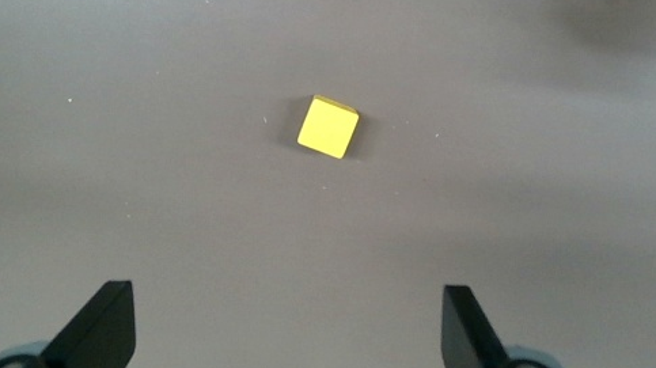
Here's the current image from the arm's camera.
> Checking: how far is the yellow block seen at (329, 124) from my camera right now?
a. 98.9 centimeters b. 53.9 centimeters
b.
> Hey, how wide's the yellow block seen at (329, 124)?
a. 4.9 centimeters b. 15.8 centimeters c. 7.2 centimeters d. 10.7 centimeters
a.
